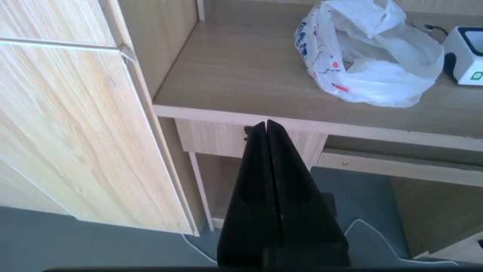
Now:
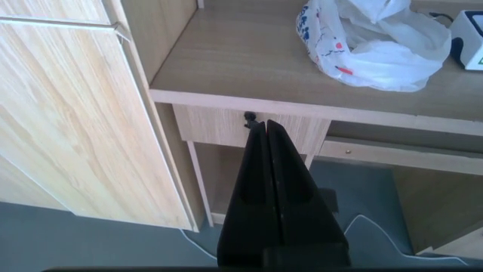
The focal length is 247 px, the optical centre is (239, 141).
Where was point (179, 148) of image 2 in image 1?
[181, 158]
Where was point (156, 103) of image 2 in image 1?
[159, 117]
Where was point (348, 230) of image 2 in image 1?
[347, 233]
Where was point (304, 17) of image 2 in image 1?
[302, 33]
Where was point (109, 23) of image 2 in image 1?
[114, 45]
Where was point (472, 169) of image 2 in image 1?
[465, 180]
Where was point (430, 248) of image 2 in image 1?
[427, 252]
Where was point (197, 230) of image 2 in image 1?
[198, 235]
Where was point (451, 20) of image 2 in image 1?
[446, 34]
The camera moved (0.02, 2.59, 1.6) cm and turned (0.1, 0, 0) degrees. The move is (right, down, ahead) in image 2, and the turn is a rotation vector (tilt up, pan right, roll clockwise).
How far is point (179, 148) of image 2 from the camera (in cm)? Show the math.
Same point in image 1: (181, 158)
Lens distortion: small
With the camera's turn undone = (181, 158) rotated by (-0.1, 0, 0) degrees = (181, 158)
Parallax in y = 158 − 148 = 10 px
Pixels from centre = 158 − 141 = 17 px
Depth = (focal length × move down − pixels from centre × move ahead) ÷ parallax = (247 × 2.59 − 17 × 1.6) ÷ 10 = (639.73 − 27.2) ÷ 10 = 612.53 ÷ 10 = 61.3 cm
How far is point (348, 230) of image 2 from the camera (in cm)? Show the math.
Same point in image 1: (347, 233)
Lens distortion: small
With the camera's turn undone = (347, 233) rotated by (-0.1, 0, 0) degrees = (347, 233)
Parallax in y = 233 − 230 = 3 px, too small to triangulate
Estimated depth ≈ 105.2 cm
